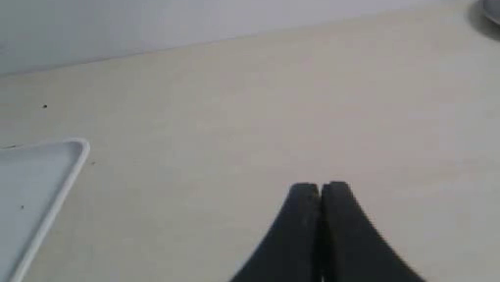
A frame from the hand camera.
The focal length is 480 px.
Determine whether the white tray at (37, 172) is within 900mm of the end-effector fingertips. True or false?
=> true
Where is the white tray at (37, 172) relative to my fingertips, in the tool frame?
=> 255mm left, 163mm down, 301mm forward
